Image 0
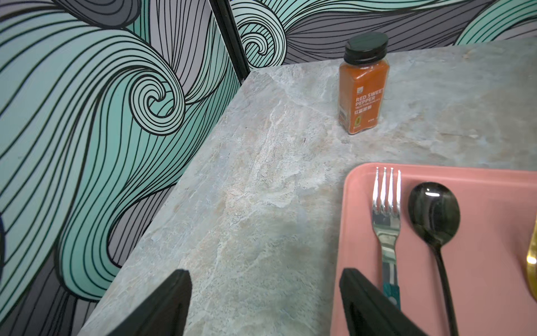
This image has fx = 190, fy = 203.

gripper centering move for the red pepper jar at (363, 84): Right 11 cm, up 7 cm
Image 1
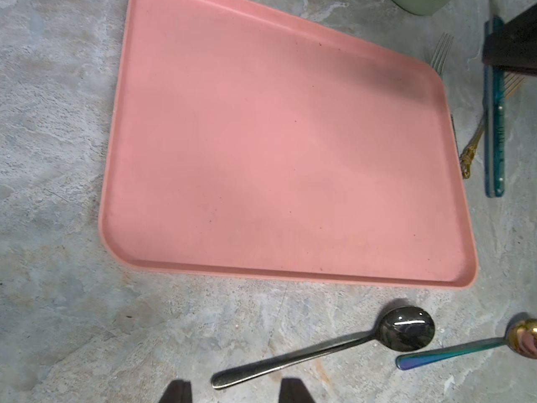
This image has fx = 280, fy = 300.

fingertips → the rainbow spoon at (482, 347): 33 cm
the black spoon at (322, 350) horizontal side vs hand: Right
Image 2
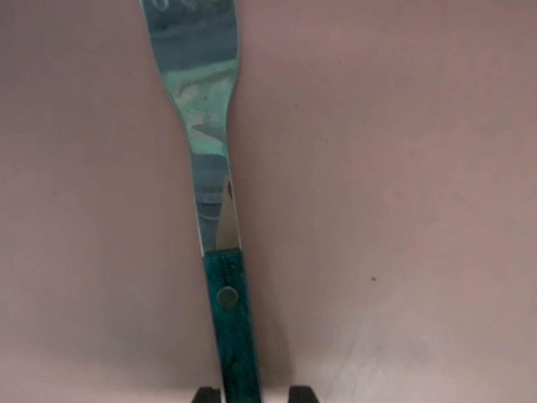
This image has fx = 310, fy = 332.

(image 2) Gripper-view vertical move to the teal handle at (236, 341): Up
